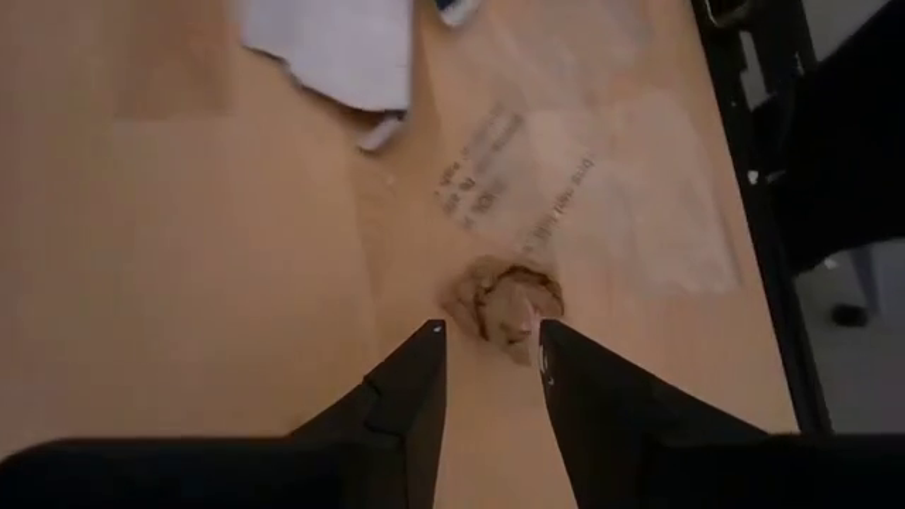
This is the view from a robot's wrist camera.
For the fingertips to be even with the brown scrap at (501,299), the arm must advance 6.5 centimetres.
The lateral offset of the brown scrap at (501,299) from the gripper fingertips is 0.7 centimetres to the right.
